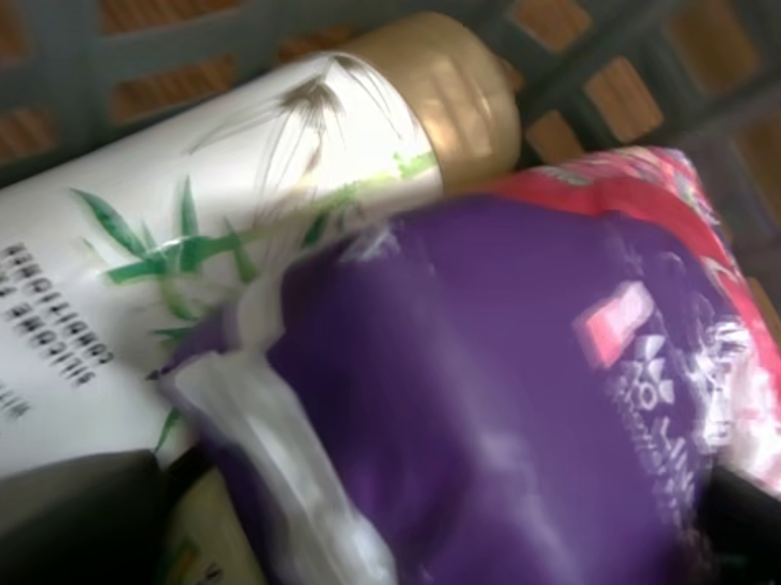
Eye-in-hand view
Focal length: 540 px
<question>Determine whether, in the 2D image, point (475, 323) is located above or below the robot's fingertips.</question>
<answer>above</answer>
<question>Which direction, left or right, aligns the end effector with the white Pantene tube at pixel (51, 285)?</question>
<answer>left</answer>
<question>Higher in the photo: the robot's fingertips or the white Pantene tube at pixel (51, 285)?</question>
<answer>the white Pantene tube at pixel (51, 285)</answer>
